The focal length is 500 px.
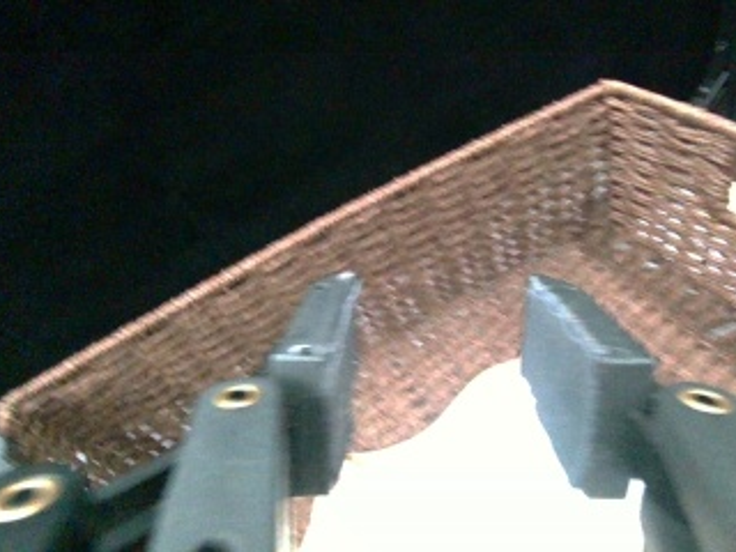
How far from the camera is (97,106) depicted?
754 mm

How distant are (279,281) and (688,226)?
237mm

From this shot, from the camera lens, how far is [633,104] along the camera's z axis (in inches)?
10.76

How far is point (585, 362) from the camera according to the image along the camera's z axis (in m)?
0.071

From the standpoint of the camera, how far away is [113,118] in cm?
77.1

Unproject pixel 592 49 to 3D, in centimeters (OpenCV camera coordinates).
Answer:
(46.2, -46.6, 100.3)

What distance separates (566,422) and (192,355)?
0.255 metres

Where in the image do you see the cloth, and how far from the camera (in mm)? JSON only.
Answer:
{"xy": [479, 484], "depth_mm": 266}

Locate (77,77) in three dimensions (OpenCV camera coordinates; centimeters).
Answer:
(-41.3, -28.3, 72.6)

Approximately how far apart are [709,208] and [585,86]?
92.0 cm

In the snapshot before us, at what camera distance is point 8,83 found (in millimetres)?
703

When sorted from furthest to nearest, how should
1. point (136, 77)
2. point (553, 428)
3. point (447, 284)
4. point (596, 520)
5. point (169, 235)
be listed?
point (169, 235) → point (136, 77) → point (447, 284) → point (596, 520) → point (553, 428)

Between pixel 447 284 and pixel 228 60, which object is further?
pixel 228 60

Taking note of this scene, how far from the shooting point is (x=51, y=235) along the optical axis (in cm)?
83.1

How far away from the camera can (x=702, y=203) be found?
0.859 feet

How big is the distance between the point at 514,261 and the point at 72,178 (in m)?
0.730

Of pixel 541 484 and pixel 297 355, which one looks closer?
pixel 297 355

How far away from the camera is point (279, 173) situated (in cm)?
91.3
